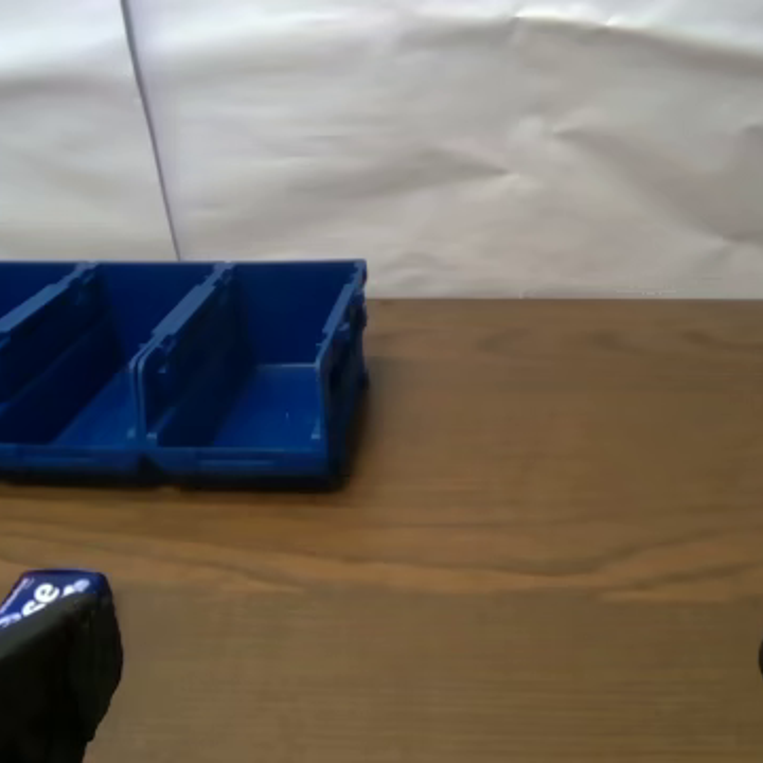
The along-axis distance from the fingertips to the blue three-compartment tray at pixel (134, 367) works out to 9.4 inches.
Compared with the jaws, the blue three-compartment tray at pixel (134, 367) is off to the left.
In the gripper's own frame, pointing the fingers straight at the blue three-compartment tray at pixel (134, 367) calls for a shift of 6.5 inches to the left and 3.3 inches down.
